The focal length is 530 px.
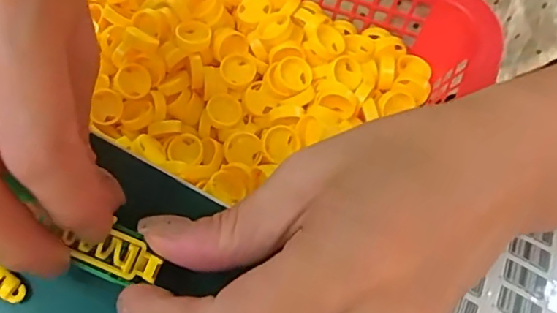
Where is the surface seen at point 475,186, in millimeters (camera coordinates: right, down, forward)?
(52, 8, 155)

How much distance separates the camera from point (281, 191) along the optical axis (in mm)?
163

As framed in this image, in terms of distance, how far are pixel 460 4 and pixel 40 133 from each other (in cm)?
23.3

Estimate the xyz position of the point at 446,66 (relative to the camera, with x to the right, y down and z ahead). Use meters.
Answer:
(0.086, -0.048, 0.300)

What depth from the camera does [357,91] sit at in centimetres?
29.2

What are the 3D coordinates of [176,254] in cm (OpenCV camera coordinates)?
(-3.2, 3.0, 16.0)

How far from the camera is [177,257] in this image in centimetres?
16.1

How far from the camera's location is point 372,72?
30.9 cm

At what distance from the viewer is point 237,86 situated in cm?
29.1

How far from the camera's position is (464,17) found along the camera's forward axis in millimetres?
286

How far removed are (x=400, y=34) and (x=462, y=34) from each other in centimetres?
3.9

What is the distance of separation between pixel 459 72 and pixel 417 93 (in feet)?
0.074

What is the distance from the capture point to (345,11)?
31.6cm

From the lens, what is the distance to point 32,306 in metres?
0.167

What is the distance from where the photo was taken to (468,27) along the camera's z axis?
28.4cm
